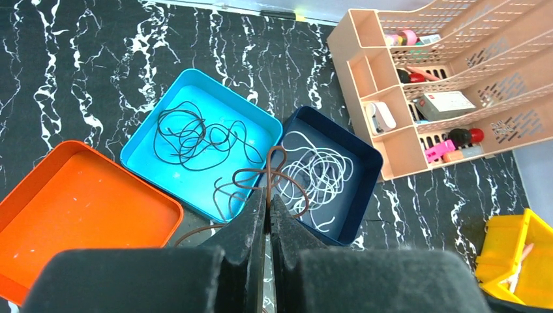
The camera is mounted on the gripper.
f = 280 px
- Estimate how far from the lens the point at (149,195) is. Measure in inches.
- Approx. 16.7 inches.
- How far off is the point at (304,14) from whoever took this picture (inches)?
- Approx. 23.8 inches.
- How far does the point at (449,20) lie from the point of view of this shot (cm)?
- Approx. 62.4 centimeters.
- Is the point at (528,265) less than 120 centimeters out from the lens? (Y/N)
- Y.
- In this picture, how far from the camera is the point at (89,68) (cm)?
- Approx. 44.4 centimeters.
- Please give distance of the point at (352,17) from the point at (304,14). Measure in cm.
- Approx. 11.0 centimeters.
